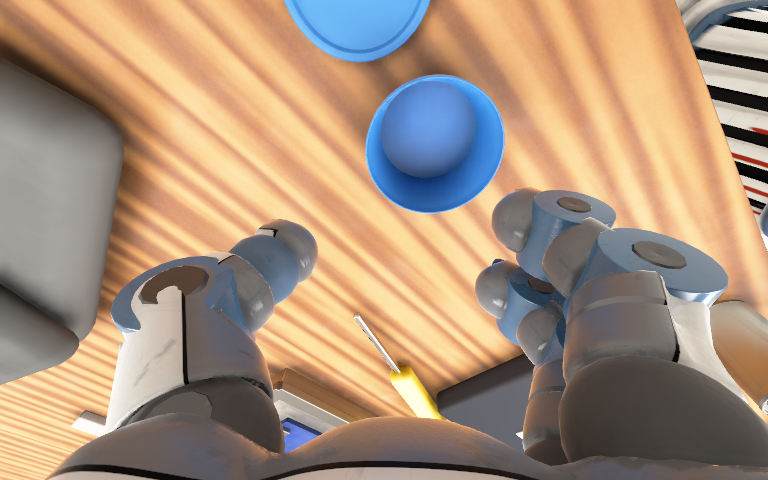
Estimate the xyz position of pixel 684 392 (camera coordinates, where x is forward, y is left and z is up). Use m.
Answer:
(0.041, -0.040, -0.020)

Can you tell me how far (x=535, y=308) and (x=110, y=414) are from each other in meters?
0.107

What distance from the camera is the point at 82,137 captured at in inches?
8.01

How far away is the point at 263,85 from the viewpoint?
8.67 inches

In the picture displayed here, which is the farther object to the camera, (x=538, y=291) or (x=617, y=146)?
(x=617, y=146)

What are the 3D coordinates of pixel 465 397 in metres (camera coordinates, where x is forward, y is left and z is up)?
(0.397, -0.107, -0.206)

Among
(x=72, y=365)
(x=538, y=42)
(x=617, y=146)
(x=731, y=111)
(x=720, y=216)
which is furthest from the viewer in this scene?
(x=731, y=111)

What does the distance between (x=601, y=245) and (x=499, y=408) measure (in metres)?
0.407

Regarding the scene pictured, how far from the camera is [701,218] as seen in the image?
0.881 ft

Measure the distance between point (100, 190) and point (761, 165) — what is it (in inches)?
36.26

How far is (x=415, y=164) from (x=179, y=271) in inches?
7.84

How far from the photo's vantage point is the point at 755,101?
54.7 centimetres

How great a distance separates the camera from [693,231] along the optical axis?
0.906 ft

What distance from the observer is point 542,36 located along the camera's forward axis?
0.198 m

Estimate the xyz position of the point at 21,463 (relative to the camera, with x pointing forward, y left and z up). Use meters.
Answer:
(0.650, 0.776, -0.479)

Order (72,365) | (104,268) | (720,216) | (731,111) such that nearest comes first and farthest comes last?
(720,216) → (104,268) → (72,365) → (731,111)

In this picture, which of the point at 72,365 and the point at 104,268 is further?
the point at 72,365

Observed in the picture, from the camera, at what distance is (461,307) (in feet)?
1.119

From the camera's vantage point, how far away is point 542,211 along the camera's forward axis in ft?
0.278

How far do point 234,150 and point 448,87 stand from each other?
17.5 centimetres

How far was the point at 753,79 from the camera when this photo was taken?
534 millimetres

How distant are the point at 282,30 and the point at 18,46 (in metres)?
0.188

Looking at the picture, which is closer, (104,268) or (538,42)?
(538,42)
